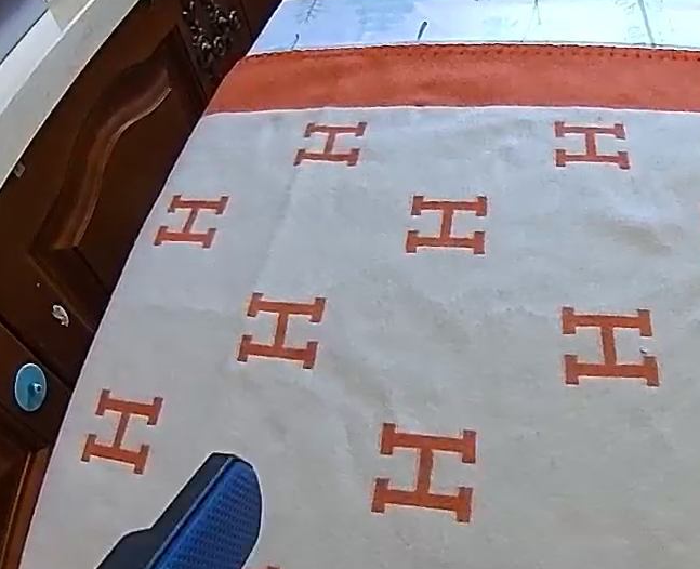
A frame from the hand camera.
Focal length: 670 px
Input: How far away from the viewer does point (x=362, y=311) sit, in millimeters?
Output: 365 millimeters
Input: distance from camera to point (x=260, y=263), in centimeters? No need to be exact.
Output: 40 centimeters
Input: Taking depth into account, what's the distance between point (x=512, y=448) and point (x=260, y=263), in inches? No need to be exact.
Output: 7 inches
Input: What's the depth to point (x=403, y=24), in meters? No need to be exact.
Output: 0.54 meters
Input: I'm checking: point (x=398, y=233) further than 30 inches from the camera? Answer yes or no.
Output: no
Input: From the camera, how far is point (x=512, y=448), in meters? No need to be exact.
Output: 0.30 meters
